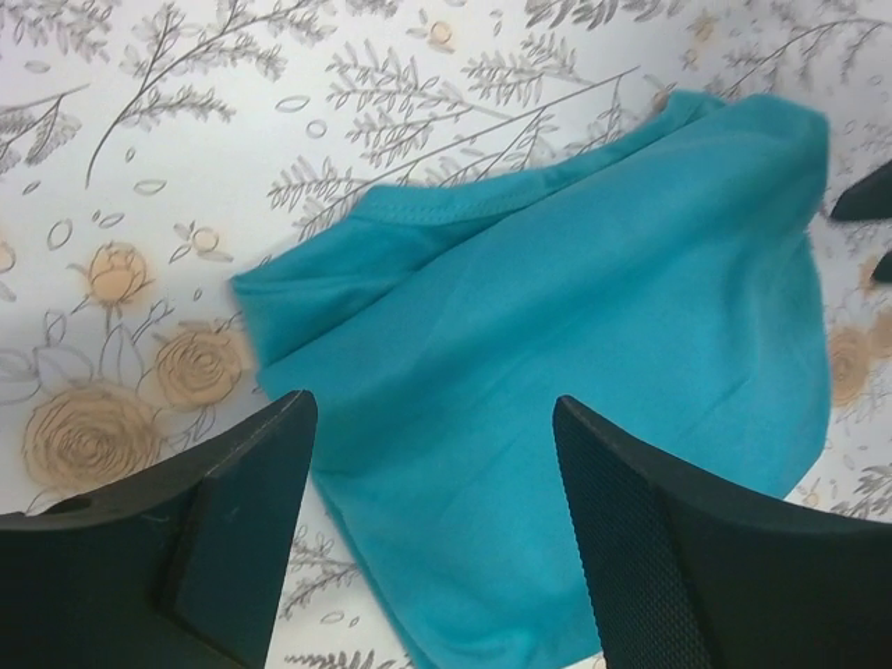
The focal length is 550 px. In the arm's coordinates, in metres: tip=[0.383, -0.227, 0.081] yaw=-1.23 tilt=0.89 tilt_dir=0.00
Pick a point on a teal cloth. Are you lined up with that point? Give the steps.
Teal cloth: pixel (633, 278)
Going straight down, the gripper lands at: (397, 391)
Offset right in the picture ~ 0.088 m
Offset up in the picture ~ 0.038 m
Picture right, in the arm's axes = (cos(yaw), sin(yaw)) = (cos(-1.23), sin(-1.23)) = (0.334, -0.942)
Picture up, in the arm's axes = (-sin(yaw), cos(yaw)) = (0.942, 0.334)
Move = offset right * picture right + offset up * picture up = 0.088 * (0.334, -0.942) + 0.038 * (0.942, 0.334) = (0.065, -0.070) m
Target = tip + move = (0.383, -0.227) + (0.065, -0.070) = (0.448, -0.297) m
Length of the move = sqrt(0.065**2 + (-0.070)**2) = 0.096 m
Lined up (within 0.02 m)? 0.096 >= 0.02, so no
